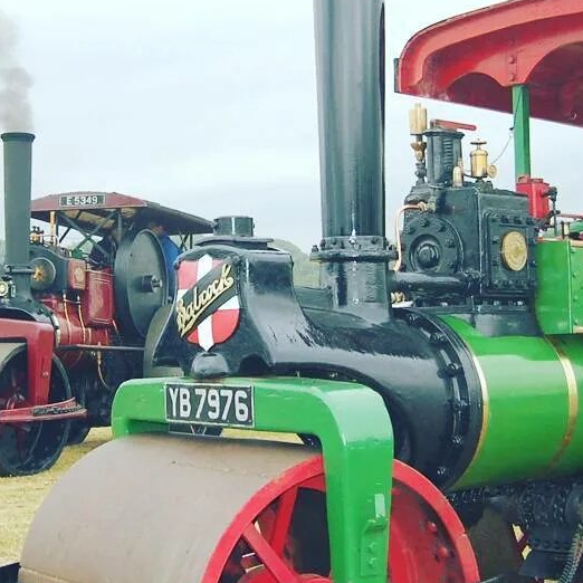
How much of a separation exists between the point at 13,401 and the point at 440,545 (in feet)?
21.9

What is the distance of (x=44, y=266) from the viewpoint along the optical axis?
385 inches

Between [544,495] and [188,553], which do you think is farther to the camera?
[544,495]

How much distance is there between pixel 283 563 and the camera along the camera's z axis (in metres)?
2.65

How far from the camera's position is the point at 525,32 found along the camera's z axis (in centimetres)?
374

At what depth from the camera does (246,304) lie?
282 centimetres

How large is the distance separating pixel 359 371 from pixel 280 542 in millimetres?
417

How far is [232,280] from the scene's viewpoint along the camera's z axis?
282 cm

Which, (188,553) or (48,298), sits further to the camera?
(48,298)

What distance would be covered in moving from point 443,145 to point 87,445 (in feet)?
26.9

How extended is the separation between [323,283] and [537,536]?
43.3 inches

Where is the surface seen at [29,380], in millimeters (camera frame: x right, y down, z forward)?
(-1722, 583, 8987)

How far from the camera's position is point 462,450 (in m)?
3.12

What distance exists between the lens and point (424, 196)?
3.41m

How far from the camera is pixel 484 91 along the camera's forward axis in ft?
13.5

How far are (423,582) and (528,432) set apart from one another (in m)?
0.54

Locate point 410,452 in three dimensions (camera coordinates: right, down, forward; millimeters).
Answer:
(274, 371, 3046)

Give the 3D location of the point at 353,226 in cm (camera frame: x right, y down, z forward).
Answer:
(15, -16, 318)

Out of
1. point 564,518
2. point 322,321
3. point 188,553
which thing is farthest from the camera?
point 564,518

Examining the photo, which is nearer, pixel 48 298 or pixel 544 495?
pixel 544 495

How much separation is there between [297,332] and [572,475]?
115cm

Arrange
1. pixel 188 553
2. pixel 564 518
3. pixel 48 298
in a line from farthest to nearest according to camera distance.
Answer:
pixel 48 298
pixel 564 518
pixel 188 553

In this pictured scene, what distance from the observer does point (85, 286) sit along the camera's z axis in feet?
33.1
